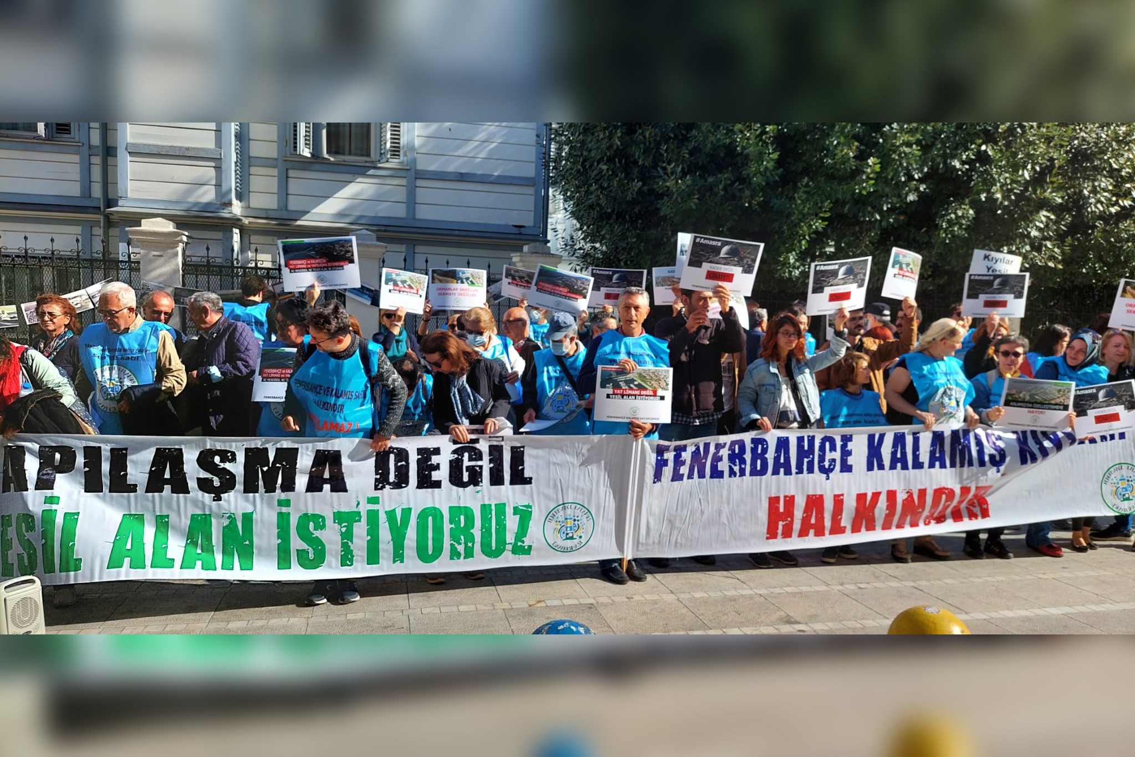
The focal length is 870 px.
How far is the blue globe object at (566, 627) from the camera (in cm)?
287.5
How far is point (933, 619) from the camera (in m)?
3.107
